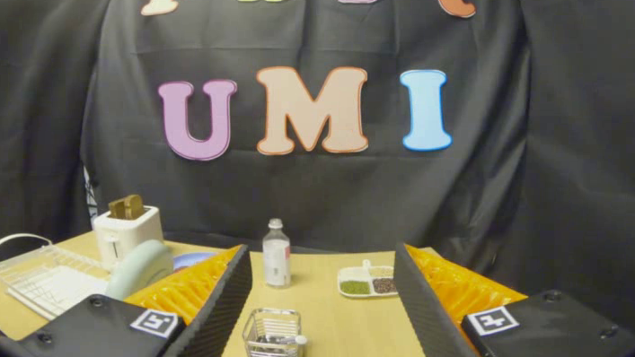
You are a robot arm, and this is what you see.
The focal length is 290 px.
The spot at pixel (169, 316) and the spot at pixel (217, 185): how much farther off is the second one in cm? 86.4 centimeters.
How far back from the lens is the spot at pixel (185, 230) in cm? 98.3 centimeters.
How far away from the viewer does the spot at pixel (95, 176) sit in cm? 95.3 centimeters.
